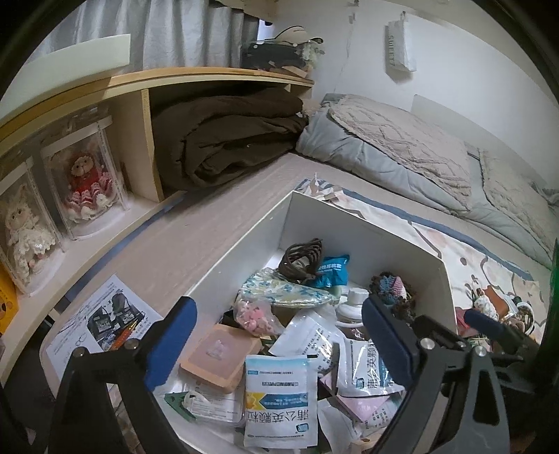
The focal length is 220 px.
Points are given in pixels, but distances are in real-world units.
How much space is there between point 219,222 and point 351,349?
1.113ft

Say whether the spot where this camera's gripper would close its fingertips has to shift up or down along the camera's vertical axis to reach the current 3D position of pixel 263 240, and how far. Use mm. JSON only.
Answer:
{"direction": "up", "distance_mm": 34}

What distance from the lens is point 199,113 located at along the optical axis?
0.34 m

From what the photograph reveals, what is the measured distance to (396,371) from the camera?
0.213ft

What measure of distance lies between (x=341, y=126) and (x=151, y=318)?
0.78m

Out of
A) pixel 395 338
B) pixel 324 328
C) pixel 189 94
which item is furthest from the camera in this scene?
pixel 189 94

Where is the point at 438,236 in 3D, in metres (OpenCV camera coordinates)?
(0.413, -0.007, 0.439)

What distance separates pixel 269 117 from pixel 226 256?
49.7 centimetres

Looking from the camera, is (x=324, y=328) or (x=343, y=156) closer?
(x=324, y=328)

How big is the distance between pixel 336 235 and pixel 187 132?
31.5 cm

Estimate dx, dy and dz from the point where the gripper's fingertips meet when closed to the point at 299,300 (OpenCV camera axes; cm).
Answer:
(2.4, 3.0, 9.0)

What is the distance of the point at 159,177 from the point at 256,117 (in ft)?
0.92

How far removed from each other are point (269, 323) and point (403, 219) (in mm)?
454

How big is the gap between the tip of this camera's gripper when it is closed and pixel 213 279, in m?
0.08

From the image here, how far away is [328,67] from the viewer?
87.0 centimetres

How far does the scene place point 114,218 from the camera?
35.5cm

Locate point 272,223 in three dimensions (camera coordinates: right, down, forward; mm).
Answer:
(-6, -21, 280)

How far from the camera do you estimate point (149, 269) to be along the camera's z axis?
311 millimetres

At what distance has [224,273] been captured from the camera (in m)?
0.20

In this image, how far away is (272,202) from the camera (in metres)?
0.51

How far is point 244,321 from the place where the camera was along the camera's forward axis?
20.9 cm

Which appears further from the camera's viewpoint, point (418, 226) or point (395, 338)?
point (418, 226)

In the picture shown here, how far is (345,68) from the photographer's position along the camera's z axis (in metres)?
0.84

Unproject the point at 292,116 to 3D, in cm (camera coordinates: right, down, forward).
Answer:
(5.4, -43.9, 67.1)

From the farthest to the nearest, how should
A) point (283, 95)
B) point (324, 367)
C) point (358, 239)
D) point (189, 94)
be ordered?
point (283, 95), point (189, 94), point (358, 239), point (324, 367)

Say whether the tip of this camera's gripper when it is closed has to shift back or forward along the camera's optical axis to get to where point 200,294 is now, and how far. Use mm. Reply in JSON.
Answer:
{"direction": "forward", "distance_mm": 38}

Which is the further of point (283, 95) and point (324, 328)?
point (283, 95)
